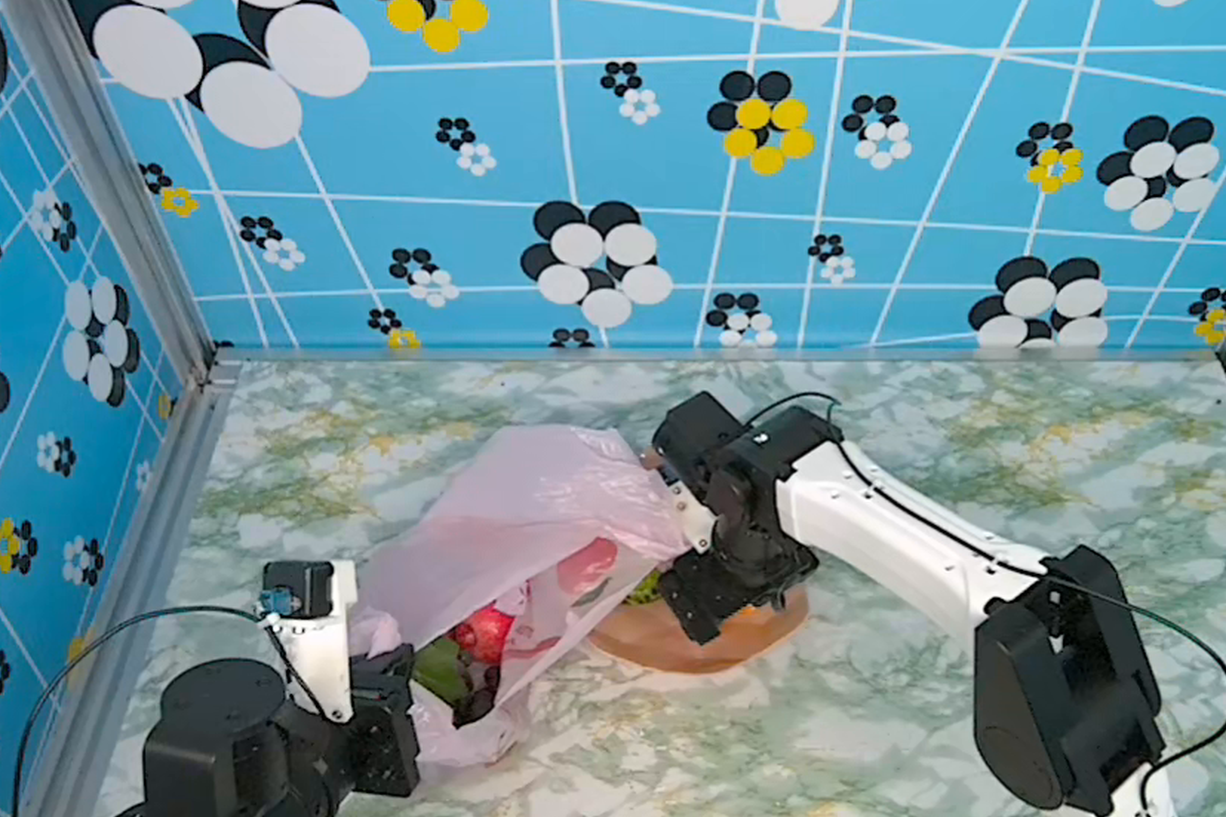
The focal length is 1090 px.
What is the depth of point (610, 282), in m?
1.204
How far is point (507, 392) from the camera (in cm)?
120.1
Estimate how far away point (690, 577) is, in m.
0.890
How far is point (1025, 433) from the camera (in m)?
1.160
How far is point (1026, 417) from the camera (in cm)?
117.5
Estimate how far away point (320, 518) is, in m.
1.097
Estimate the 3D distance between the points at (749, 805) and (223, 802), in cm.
50.5
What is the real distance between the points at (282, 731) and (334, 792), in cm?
8.6
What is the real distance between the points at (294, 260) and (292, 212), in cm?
6.3
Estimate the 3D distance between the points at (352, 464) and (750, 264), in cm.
47.7
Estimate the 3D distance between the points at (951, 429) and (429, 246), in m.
0.589
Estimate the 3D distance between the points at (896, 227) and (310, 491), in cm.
66.5
